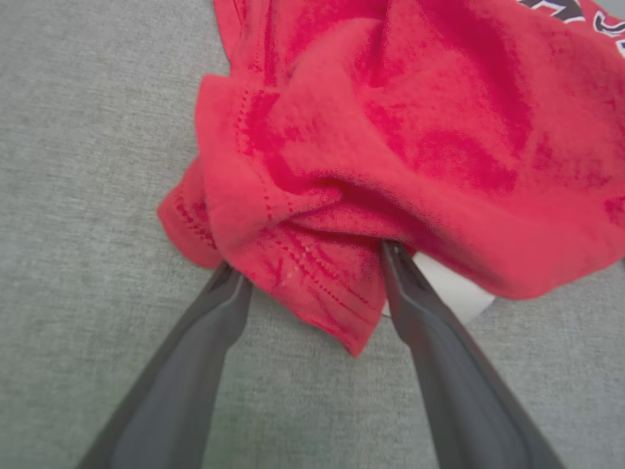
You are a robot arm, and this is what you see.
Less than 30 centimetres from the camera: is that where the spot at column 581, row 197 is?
Yes
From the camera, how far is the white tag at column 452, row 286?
Close to 9.8 centimetres.
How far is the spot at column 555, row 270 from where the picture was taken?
Somewhere near 10.9 centimetres.
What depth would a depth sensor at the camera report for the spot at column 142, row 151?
The spot at column 142, row 151 sits about 12.3 centimetres away.
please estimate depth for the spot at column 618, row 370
It's 12.7 centimetres away.
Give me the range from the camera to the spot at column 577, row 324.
13.0 centimetres, roughly.
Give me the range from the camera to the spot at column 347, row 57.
12.4 centimetres.
